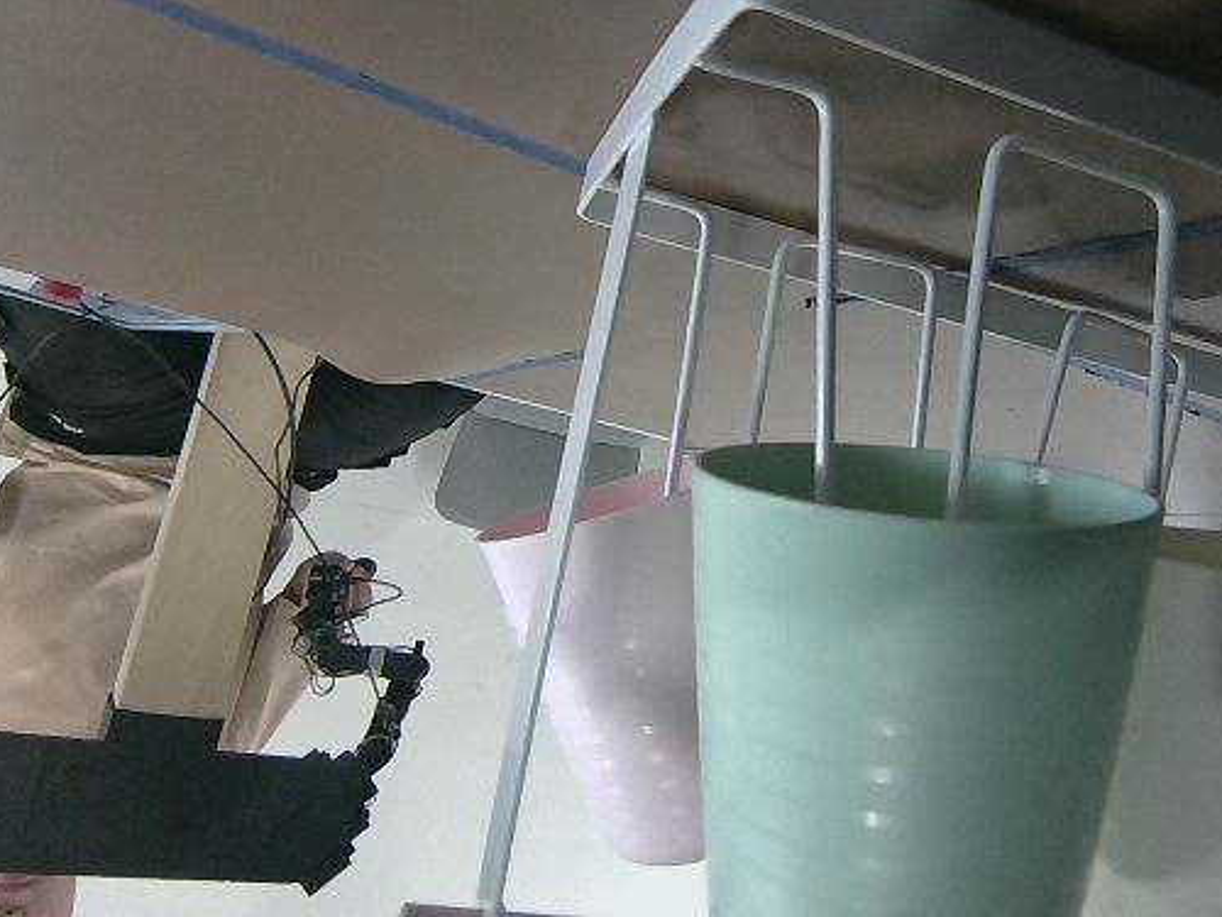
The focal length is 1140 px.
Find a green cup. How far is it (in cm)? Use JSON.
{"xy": [912, 673], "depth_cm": 15.1}
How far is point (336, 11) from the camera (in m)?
0.23
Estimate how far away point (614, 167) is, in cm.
28.1
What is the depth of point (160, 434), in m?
1.50
